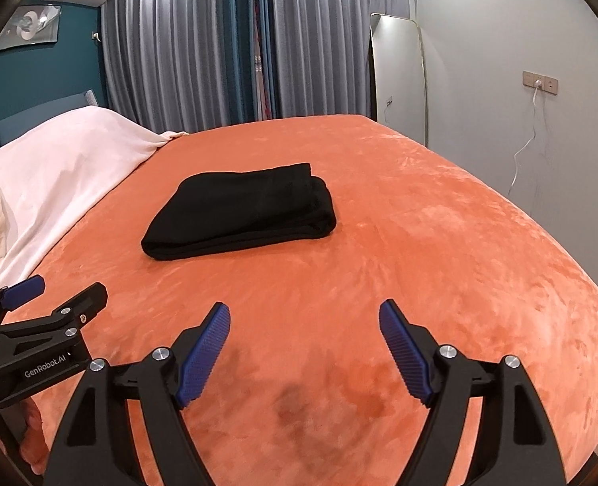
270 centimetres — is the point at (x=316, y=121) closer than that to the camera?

Yep

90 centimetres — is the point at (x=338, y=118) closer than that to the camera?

Nope

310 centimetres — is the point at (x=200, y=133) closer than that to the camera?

Yep

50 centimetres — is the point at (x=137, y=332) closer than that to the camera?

Yep

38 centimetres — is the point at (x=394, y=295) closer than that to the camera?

Yep

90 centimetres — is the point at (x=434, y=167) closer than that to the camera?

Yep

